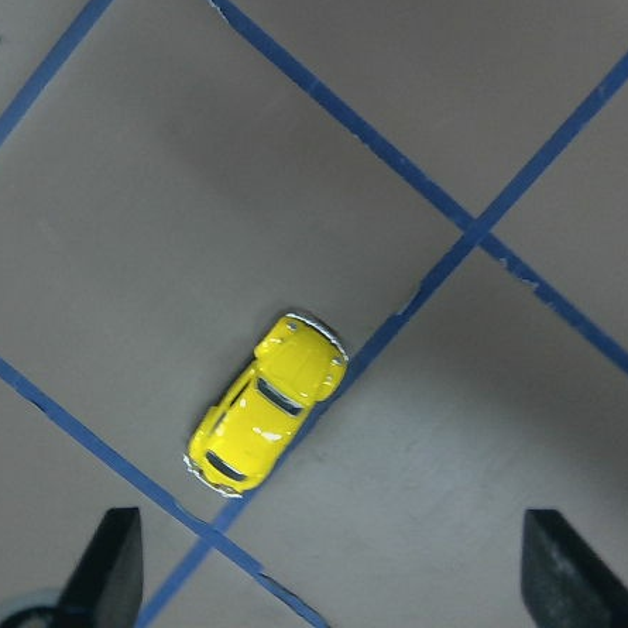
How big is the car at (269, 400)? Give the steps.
Physical span ~ 11.2 cm
Edge pixels: (205, 482), (328, 327)
Apparent span = sqrt((328 - 205)**2 + (482 - 327)**2) = 198 px
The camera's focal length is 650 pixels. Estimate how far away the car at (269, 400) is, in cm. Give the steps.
Distance = focal length * physical span / apparent span = 650 * 11.2 / 198 = 36.8 cm
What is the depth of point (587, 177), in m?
0.336
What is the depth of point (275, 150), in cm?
34.2
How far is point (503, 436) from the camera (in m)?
0.358
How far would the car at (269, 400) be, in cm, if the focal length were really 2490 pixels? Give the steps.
Distance = focal length * physical span / apparent span = 2490 * 11.2 / 198 = 140.8 cm
